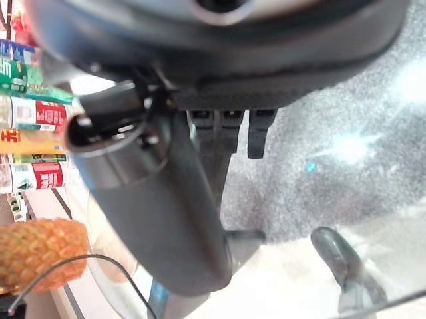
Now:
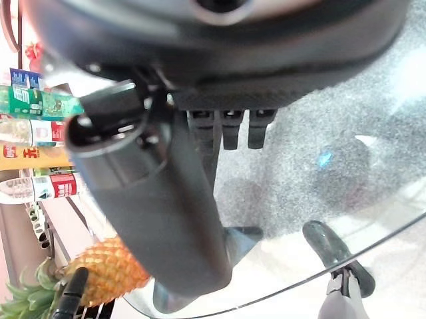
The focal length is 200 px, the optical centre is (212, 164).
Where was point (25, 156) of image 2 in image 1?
[3, 139]
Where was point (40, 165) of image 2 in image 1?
[21, 150]
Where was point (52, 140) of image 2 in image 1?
[36, 122]
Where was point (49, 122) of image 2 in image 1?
[33, 101]
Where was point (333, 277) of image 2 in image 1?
[344, 289]
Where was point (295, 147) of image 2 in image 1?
[308, 147]
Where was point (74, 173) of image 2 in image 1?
[61, 162]
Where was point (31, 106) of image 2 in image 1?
[13, 80]
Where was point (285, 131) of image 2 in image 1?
[298, 129]
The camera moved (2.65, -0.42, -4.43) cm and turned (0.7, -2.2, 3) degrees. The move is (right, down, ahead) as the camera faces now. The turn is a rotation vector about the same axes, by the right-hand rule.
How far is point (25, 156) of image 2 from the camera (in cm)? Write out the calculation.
Match in image 1: (3, 139)
Lens distortion: small
Without the rotation = (3, 139) rotated by (-0.7, 2.2, -3) degrees = (18, 153)
Shift in x = 18 - 25 = -7 px, too small to triangulate
Depth by eye ~ 41.1 cm
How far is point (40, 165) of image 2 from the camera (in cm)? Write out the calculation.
Match in image 1: (21, 150)
Lens distortion: small
Without the rotation = (21, 150) rotated by (-0.7, 2.2, -3) degrees = (35, 162)
Shift in x = 35 - 40 = -5 px, too small to triangulate
Depth by eye ~ 43.2 cm
